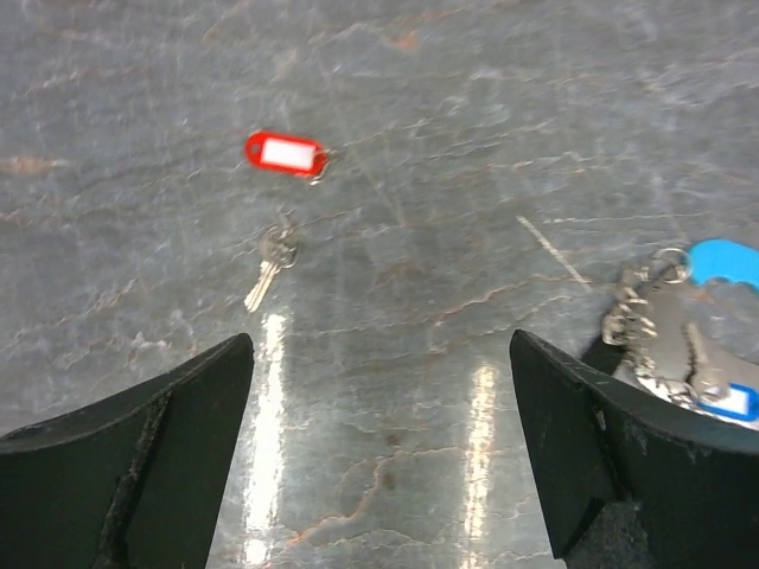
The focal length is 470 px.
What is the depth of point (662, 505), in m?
0.068
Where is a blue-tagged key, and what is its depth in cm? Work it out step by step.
Pixel: (726, 260)
Edges: (722, 279), (726, 240)
Apparent size = sqrt((726 - 722)**2 + (279 - 240)**2) = 39 px
Real size ~ 2.6 cm
Depth = focal length * real size / apparent size = 470 * 2.6 / 39 = 31.3 cm
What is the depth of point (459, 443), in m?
0.285
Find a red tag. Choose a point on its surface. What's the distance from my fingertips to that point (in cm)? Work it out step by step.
Where the fingertips would meet: at (381, 344), depth ~ 14.9 cm
Red tag: at (269, 151), depth ~ 28.2 cm
Ahead = object depth - fingertip depth = 28.2 - 14.9 = 13.3 cm
Right of the fingertips ~ -6.9 cm
Down from the fingertips ~ -10.1 cm
Straight-line distance = sqrt(ahead**2 + right**2 + down**2) = sqrt(13.3**2 + (-6.9)**2 + (-10.1)**2) = 18.1 cm
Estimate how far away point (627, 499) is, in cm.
7.8
